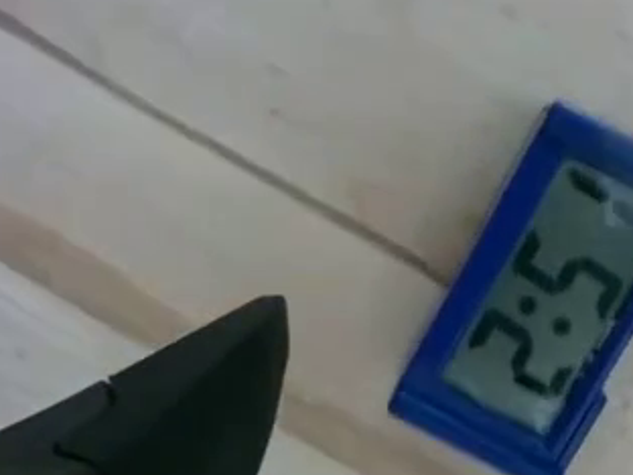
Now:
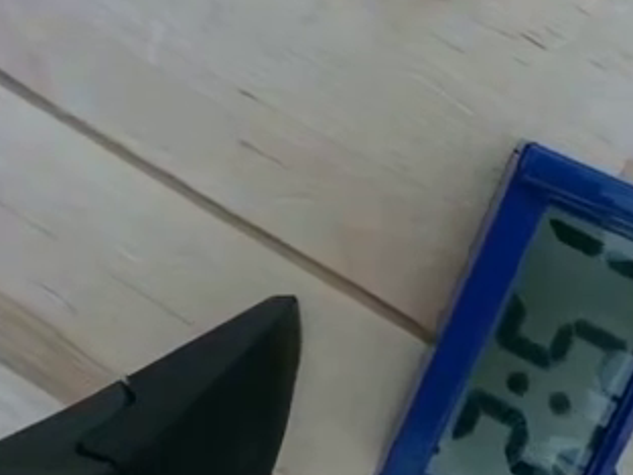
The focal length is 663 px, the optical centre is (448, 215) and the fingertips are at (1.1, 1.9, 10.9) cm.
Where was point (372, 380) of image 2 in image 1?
[388, 312]
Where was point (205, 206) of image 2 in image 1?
[241, 166]
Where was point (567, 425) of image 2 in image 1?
[565, 345]
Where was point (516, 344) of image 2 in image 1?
[529, 272]
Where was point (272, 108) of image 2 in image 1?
[297, 79]
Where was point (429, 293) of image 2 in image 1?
[435, 237]
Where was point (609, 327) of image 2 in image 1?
[609, 266]
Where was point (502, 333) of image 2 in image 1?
[518, 262]
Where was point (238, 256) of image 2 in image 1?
[270, 209]
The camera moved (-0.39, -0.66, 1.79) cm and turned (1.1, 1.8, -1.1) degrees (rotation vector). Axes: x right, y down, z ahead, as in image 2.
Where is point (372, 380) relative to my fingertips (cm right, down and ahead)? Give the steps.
In image 1: (388, 312)
Lens distortion: small
Corrected for the turn = (388, 312) rotated by (-1.1, -1.8, 1.1) degrees = (365, 324)
Disparity in y = 324 - 380 = -56 px
Pixels from centre = 324 - 215 = 109 px
Depth = (focal length * move down - pixels from centre * move ahead) / disparity = (663 * (-0.66) - 109 * 1.79) / (-56) = (-437.58 - 195.11) / (-56) = -632.69 / (-56) = 11.3 cm
Right of the camera = (x - centre x) * depth / focal length = (372 - 448) * 11.3 / 663 = -1.3 cm
Down from the camera = (y - centre y) * depth / focal length = (380 - 215) * 11.3 / 663 = 2.8 cm
Offset = (right, down, depth) - fingertips = (-1.3, 2.8, 11.3) - (1.1, 1.9, 10.9) = (-2.4, 0.9, 0.4) cm
Would the fingertips close on that exact spot? maybe
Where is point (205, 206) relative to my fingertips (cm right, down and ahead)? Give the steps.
In image 1: (241, 166)
Lens distortion: small
Corrected for the turn = (241, 166) rotated by (-1.1, -1.8, 1.1) degrees = (219, 174)
Disparity in y = 174 - 206 = -32 px
Pixels from centre = 174 - 215 = -41 px
Depth = (focal length * move down - pixels from centre * move ahead) / disparity = (663 * (-0.66) - (-41) * 1.79) / (-32) = (-437.58 - (-73.39)) / (-32) = -364.19 / (-32) = 11.4 cm
Right of the camera = (x - centre x) * depth / focal length = (205 - 448) * 11.4 / 663 = -4.2 cm
Down from the camera = (y - centre y) * depth / focal length = (206 - 215) * 11.4 / 663 = -0.2 cm
Offset = (right, down, depth) - fingertips = (-4.2, -0.2, 11.4) - (1.1, 1.9, 10.9) = (-5.3, -2.1, 0.5) cm
Would the fingertips close on that exact spot? no
